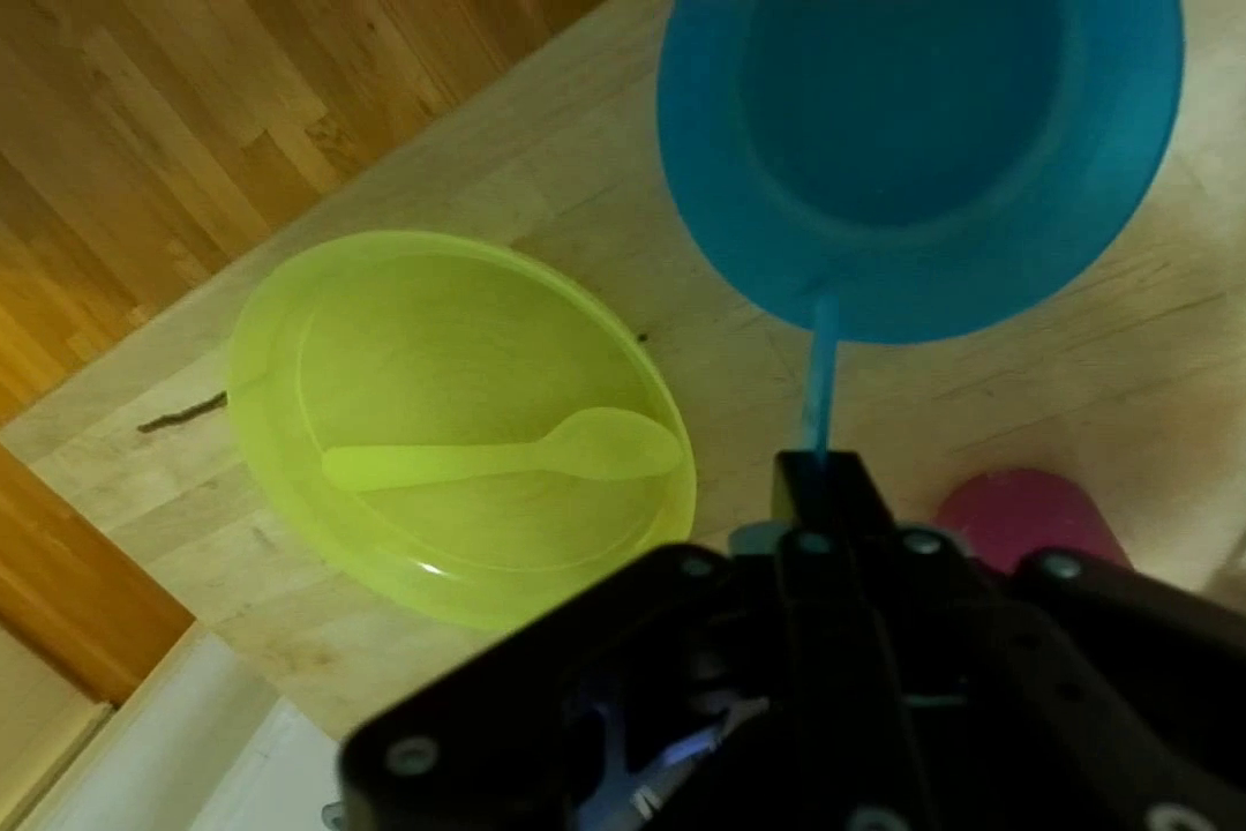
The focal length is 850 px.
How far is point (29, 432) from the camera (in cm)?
39.2
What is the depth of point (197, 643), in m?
1.631
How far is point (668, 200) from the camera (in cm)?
27.1
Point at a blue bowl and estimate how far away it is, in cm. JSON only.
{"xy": [913, 142], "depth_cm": 24.6}
